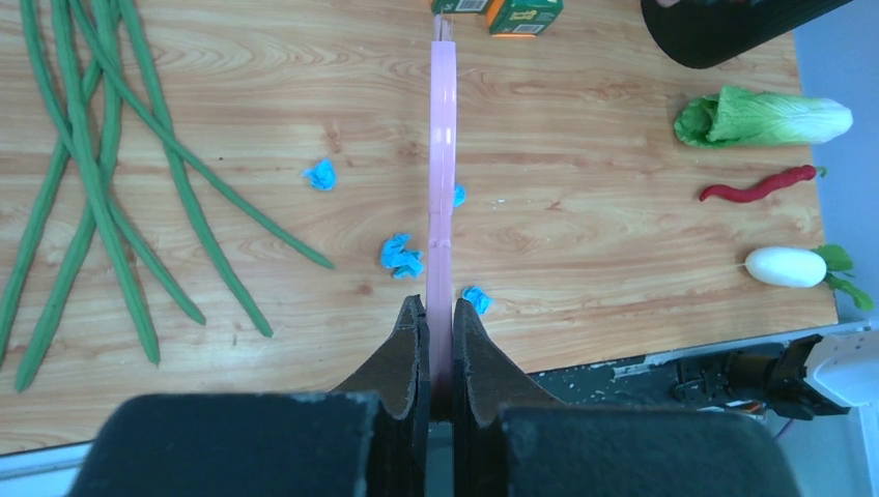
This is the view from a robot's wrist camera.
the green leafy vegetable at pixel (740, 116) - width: 74mm
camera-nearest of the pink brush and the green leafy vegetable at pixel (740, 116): The pink brush
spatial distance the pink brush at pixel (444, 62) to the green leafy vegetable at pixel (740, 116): 597mm
